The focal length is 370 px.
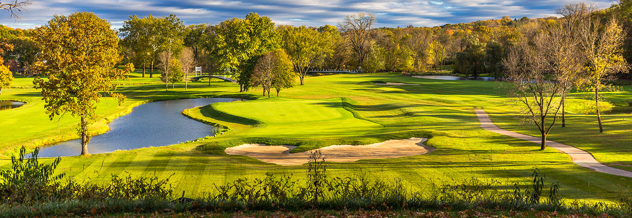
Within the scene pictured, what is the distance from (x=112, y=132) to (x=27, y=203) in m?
28.7

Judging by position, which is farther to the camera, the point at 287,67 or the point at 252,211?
the point at 287,67

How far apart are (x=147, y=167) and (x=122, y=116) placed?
29.9m

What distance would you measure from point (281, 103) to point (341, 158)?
87.1 feet

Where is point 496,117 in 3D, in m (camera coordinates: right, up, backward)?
(15.83, -0.73, -32.84)

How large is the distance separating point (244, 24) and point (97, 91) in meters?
42.4

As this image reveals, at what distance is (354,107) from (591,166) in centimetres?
2781

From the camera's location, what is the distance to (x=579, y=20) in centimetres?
6912

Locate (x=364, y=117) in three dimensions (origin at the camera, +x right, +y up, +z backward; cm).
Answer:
(462, -79, -3553)

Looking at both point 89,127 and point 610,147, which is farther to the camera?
point 89,127

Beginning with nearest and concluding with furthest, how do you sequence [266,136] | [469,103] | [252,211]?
[252,211] < [266,136] < [469,103]

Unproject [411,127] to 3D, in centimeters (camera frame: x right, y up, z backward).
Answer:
(726, -141, -2844)

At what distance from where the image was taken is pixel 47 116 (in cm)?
3822

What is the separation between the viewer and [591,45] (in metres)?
23.5

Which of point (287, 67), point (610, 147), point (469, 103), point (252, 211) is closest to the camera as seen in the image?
point (252, 211)

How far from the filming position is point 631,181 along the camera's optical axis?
43.5ft

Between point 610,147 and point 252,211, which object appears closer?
point 252,211

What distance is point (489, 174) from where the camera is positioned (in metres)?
14.4

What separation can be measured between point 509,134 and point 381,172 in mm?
13444

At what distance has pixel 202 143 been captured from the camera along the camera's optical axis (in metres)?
23.6

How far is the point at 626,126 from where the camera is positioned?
987 inches

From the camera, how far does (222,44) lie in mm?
61344

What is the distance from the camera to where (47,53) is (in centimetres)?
1909
